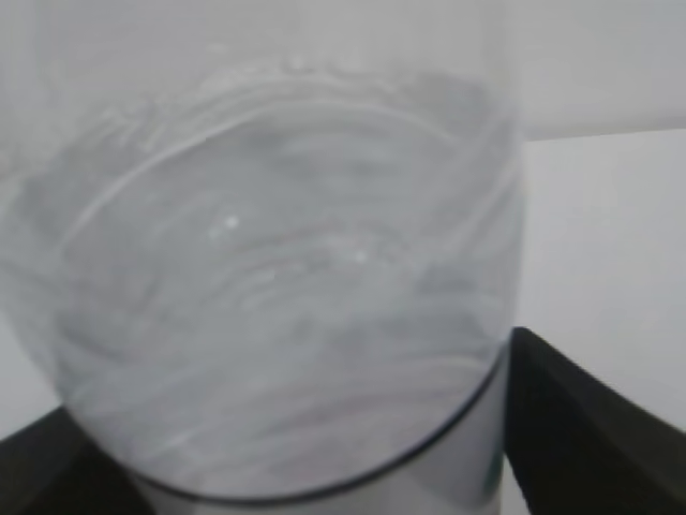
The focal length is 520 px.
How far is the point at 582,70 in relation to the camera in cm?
32.2

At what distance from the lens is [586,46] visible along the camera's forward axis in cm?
31.3

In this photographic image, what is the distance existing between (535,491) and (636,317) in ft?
0.512

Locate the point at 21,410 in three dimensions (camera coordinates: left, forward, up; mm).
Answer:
(139, 228, -74)

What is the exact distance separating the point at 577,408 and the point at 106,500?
0.068 m

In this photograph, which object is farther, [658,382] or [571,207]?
[571,207]

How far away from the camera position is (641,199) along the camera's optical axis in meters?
0.277

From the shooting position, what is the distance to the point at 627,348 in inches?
8.18

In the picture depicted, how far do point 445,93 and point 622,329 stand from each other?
0.591ft

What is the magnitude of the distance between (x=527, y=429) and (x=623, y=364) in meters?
0.133

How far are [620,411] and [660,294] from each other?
0.176 meters

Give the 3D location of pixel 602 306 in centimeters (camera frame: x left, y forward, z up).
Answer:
(-11.0, 22.6, -2.9)

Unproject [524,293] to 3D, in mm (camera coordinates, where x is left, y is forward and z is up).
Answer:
(-81, 238, -25)

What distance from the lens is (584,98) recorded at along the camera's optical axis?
0.334 meters

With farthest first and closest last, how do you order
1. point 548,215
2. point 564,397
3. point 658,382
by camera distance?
point 548,215 → point 658,382 → point 564,397

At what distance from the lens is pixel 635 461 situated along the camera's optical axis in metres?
0.067

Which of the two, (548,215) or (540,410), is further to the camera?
(548,215)

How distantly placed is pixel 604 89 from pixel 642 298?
0.161 meters

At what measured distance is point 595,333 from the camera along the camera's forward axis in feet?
0.707

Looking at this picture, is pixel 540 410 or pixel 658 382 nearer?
pixel 540 410

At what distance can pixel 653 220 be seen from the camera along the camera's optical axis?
263mm

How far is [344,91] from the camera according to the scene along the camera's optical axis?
1.089 ft

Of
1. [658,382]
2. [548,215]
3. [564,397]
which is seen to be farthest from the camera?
[548,215]
